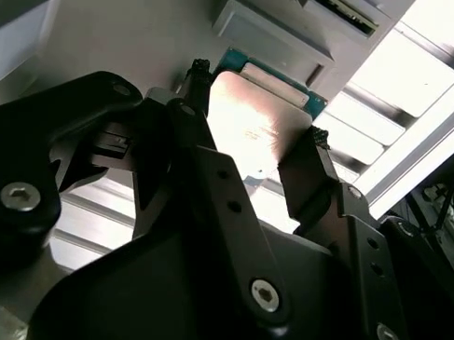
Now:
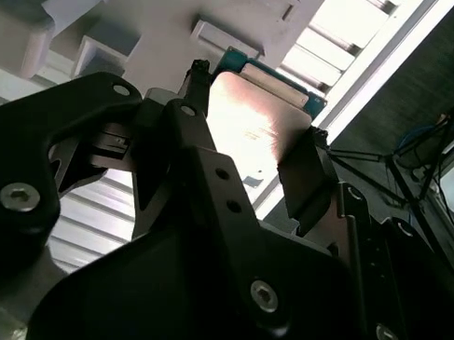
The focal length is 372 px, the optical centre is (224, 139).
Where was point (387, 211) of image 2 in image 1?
hidden
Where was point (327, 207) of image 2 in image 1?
on the gripper
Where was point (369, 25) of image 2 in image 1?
[430, 88]
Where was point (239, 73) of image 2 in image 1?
moved
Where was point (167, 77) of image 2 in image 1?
hidden
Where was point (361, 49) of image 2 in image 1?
[415, 119]
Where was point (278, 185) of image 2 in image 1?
hidden
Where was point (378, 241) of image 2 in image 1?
on the gripper
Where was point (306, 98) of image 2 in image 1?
moved
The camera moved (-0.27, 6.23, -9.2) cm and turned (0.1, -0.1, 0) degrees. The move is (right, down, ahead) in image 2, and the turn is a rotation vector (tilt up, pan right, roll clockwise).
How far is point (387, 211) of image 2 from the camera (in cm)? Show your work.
In image 1: hidden, so can't triangulate
Depth: about 151.2 cm
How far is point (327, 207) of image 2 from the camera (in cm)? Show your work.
In image 1: it moves with the camera, so can't triangulate
Depth: about 11.9 cm
